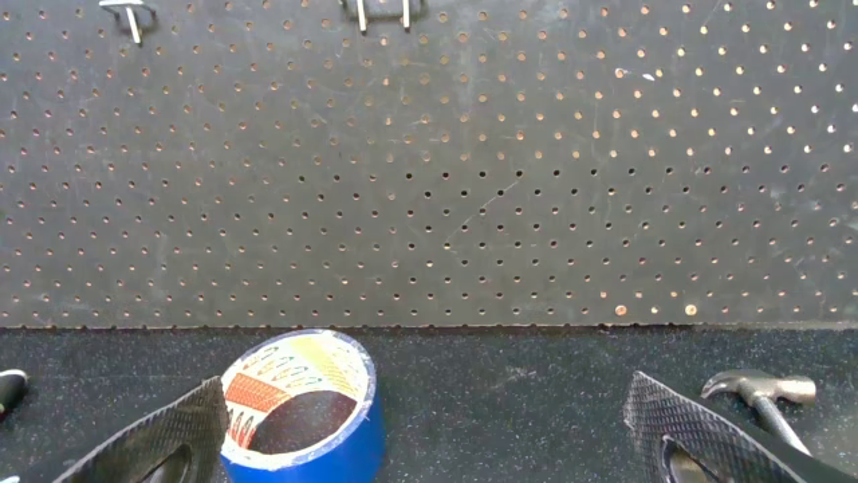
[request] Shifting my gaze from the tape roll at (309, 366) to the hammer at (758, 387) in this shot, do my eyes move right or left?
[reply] right
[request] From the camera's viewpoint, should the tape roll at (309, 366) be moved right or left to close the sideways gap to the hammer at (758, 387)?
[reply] right
